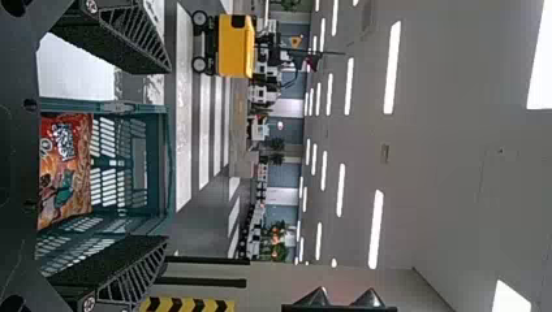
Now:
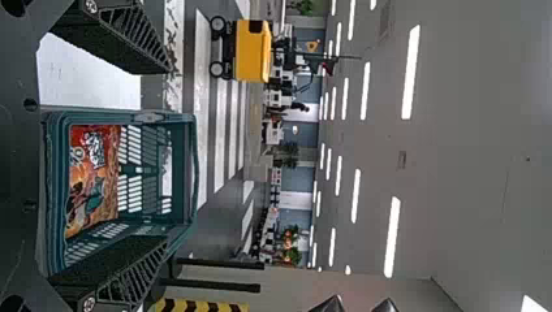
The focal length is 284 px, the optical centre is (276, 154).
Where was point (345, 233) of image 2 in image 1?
[331, 227]
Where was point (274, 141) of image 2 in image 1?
[259, 137]
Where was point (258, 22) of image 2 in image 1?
[241, 17]
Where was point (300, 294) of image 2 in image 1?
[286, 288]
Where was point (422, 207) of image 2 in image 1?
[404, 199]
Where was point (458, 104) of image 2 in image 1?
[438, 99]
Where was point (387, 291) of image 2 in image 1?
[371, 282]
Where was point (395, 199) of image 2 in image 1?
[378, 193]
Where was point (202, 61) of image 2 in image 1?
[184, 56]
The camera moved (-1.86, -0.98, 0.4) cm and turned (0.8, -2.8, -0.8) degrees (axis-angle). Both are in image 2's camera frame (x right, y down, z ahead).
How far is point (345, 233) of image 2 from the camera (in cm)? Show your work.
Match in image 1: (331, 227)
Lens distortion: small
Without the rotation = (331, 227) rotated by (-0.8, 2.8, 0.8) degrees = (345, 233)
Disparity in x = 345 - 345 = 0 px, too small to triangulate
Depth by eye: about 713.4 cm
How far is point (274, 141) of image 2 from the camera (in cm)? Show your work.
Match in image 1: (259, 137)
Lens distortion: small
Without the rotation = (259, 137) rotated by (-0.8, 2.8, 0.8) degrees = (273, 141)
Disparity in x = 273 - 274 = -1 px, too small to triangulate
Depth by eye: about 934.6 cm
